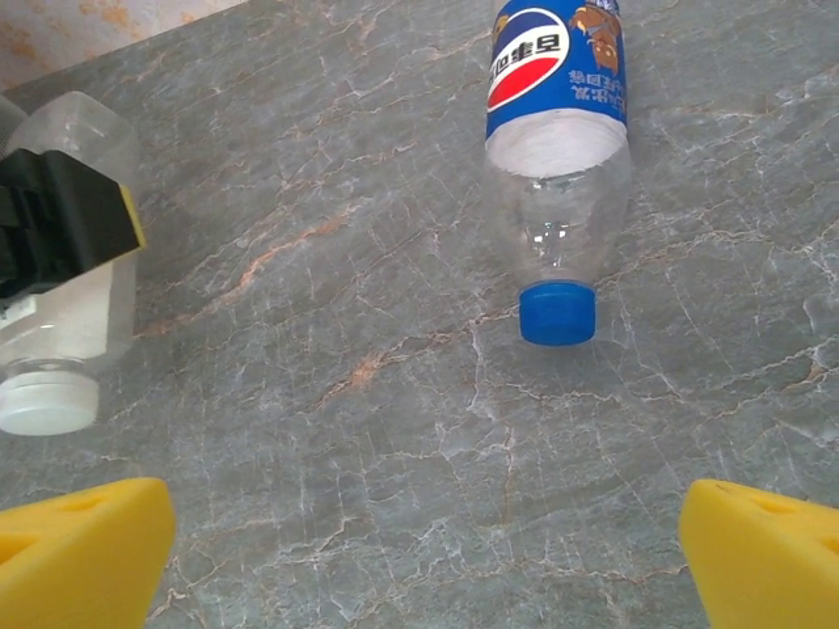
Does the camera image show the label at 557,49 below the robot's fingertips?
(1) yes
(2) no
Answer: 2
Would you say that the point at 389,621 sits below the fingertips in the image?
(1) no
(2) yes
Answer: 2
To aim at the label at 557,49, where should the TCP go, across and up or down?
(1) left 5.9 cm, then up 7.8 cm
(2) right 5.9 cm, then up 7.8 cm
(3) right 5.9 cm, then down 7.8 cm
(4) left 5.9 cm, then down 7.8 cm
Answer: 2
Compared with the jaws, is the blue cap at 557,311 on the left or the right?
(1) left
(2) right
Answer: 2
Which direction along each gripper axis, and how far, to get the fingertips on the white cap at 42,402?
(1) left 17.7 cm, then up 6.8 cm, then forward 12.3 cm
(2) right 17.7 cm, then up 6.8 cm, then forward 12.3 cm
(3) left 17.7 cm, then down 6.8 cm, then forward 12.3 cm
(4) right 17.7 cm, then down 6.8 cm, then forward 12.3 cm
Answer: 3
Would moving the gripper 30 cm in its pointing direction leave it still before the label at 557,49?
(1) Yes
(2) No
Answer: 2
